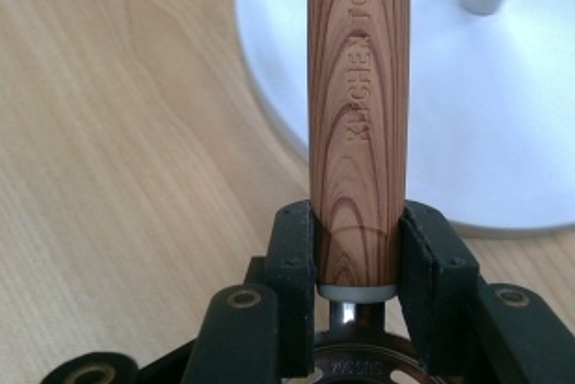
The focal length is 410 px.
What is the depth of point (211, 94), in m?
0.16
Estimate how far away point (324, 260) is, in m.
0.09
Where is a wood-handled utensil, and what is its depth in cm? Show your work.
Location: (358, 120)
Edge pixels: (309, 150), (404, 150)
Span in the image = 404 - 309 = 95 px
Actual span ≈ 2.1 cm
Depth = focal length · actual span / span in the image = 410 · 2.1 / 95 = 9.1 cm
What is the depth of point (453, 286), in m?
0.07
